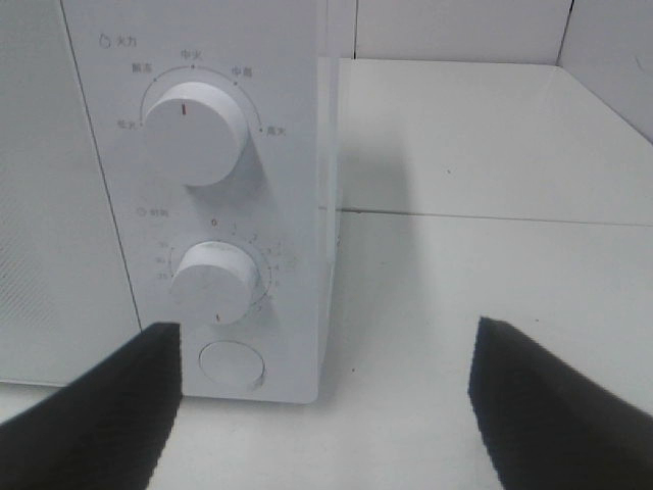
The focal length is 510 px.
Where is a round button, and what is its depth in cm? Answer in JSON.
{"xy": [196, 127], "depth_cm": 18.8}
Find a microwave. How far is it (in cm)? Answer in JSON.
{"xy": [168, 133], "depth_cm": 19.0}
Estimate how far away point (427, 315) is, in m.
0.382
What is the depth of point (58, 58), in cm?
19.7
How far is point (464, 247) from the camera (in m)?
0.459
